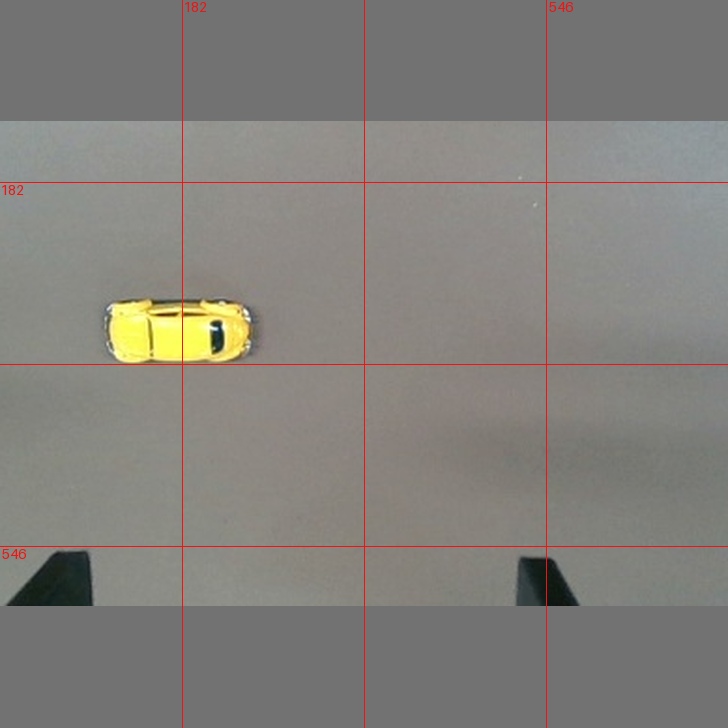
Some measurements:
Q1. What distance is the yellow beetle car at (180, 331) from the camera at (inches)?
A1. 20.9

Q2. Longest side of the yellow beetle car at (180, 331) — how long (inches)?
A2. 4.2

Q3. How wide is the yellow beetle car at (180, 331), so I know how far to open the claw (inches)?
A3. 1.8

